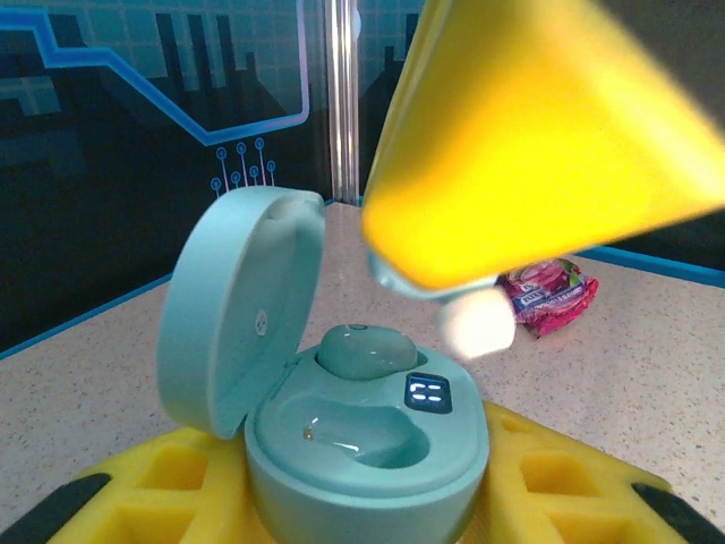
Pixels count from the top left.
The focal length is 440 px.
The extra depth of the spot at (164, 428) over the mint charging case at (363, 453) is 27.6 cm.
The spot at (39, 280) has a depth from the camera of 46.6 cm.
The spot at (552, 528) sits 5.2 cm from the camera.
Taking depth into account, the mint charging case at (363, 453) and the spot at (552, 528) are 2.6 cm apart.
